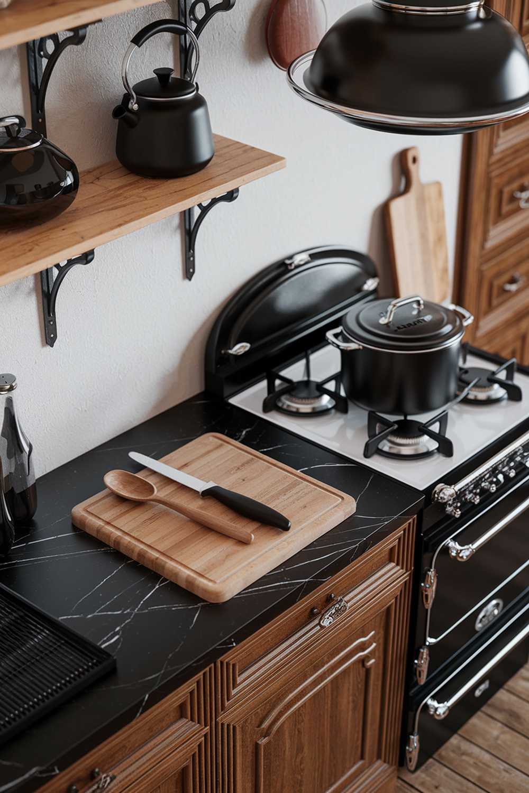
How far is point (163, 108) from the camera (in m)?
2.71
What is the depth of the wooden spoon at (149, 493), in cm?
280.0
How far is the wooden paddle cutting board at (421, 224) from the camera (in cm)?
348.7
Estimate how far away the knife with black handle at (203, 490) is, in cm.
278.9
